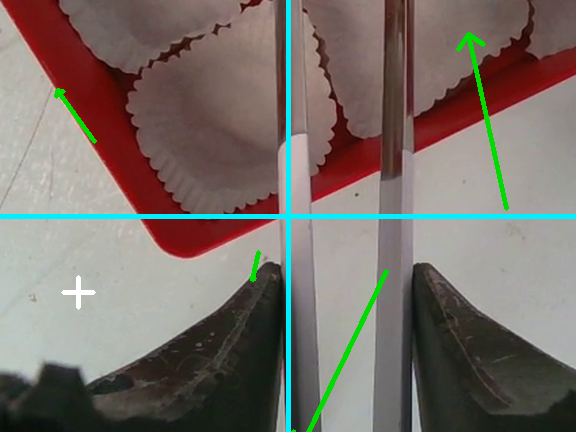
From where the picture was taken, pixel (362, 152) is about 24 centimetres away.
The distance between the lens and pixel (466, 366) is 8 centimetres.
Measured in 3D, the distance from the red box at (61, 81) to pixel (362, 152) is 11 centimetres.
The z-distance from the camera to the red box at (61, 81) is 20 centimetres.
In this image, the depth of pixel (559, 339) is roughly 30 centimetres.
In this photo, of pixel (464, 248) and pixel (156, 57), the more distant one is pixel (464, 248).
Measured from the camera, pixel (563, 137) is 26 centimetres away.
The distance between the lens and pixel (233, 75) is 24 centimetres.
